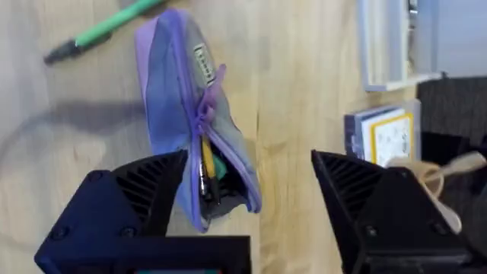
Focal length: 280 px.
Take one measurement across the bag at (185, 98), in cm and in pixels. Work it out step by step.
Real size ≈ 22.3 cm
Opposite edges: (161, 14), (219, 216)
Apparent size = sqrt((219 - 161)^2 + (216 - 14)^2) = 210 px
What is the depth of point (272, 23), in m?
0.357
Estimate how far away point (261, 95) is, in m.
0.367
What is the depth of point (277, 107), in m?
0.380
